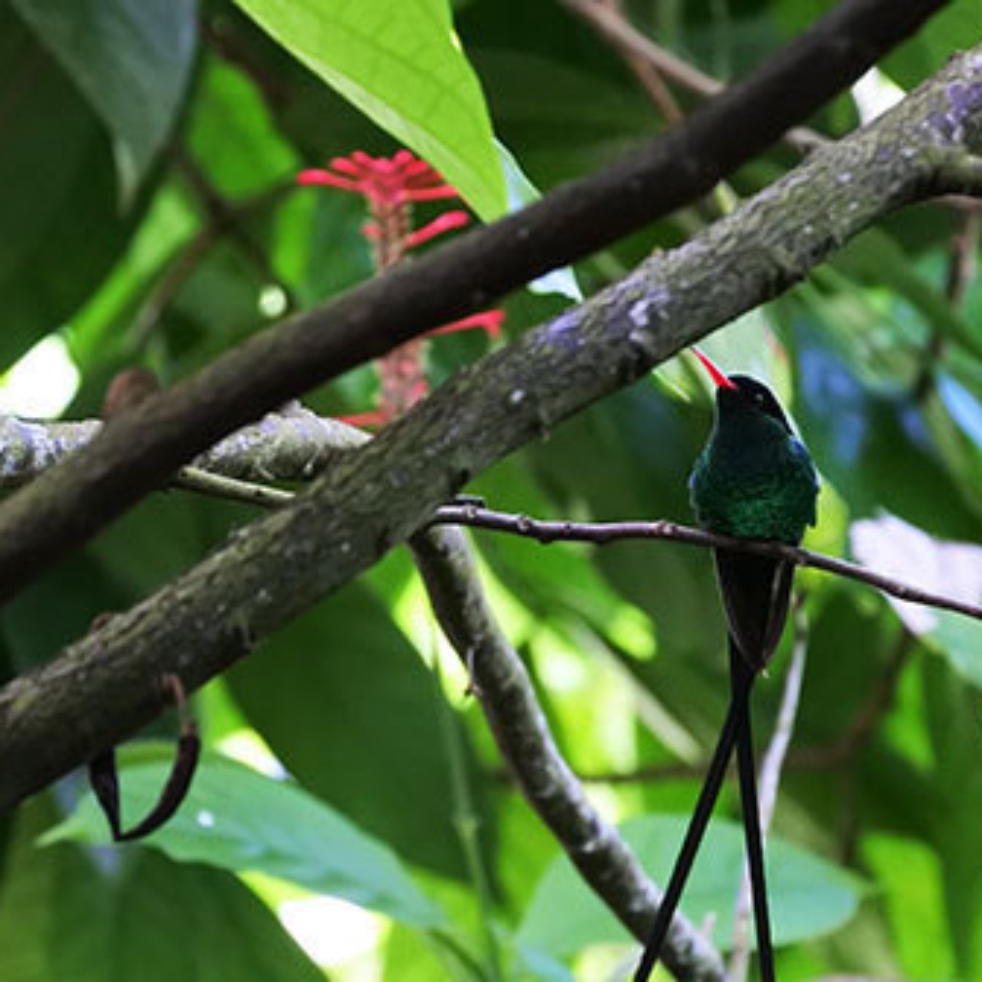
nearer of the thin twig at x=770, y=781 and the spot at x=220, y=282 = thin twig at x=770, y=781
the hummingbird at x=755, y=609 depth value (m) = 0.873
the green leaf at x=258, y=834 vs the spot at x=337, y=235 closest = green leaf at x=258, y=834
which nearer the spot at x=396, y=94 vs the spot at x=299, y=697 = spot at x=396, y=94
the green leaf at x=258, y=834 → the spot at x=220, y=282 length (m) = 0.459
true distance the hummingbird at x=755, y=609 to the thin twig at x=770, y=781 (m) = 0.212
